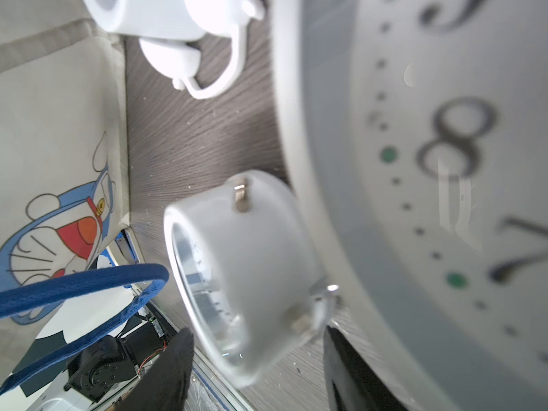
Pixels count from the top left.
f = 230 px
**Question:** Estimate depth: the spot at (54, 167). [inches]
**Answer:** The spot at (54, 167) sits about 7.2 inches away.

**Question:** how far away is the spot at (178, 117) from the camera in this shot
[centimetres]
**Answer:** Around 16.2 centimetres.

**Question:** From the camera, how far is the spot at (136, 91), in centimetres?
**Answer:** The camera is 20.6 centimetres from the spot at (136, 91).

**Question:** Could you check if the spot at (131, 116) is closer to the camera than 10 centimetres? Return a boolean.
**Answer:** False

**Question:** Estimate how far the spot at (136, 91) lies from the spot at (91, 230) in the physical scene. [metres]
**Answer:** 0.150 metres

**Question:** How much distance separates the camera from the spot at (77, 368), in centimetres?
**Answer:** Estimated at 37.8 centimetres.

